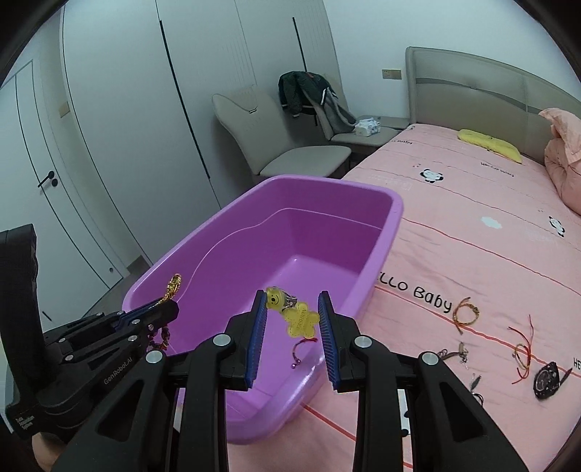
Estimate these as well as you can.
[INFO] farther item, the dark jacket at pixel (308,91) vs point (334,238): dark jacket at pixel (308,91)
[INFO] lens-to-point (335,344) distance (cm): 8
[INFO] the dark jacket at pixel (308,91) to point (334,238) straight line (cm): 115
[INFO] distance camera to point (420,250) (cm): 44
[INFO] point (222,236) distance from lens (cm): 34
